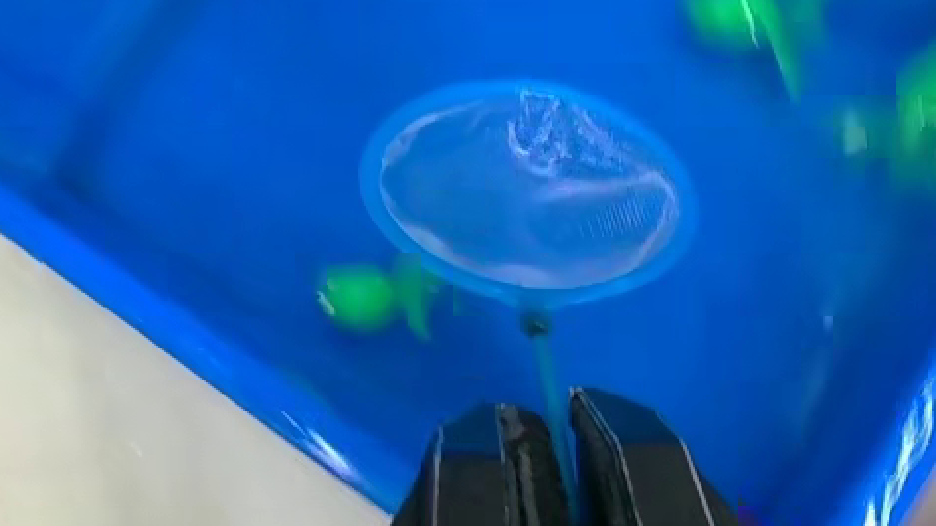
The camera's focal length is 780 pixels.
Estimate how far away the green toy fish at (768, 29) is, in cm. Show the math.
Physical size ≈ 3.3 cm
Edge pixels: (690, 20), (817, 35)
Size in pixels = √((817 − 690)² + (35 − 20)²) = 128 px
Depth = focal length × physical size / size in pixels = 780 × 3.3 / 128 = 20.1 cm
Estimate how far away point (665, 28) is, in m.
0.210
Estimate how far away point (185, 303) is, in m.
0.174
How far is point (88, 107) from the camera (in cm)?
25.7
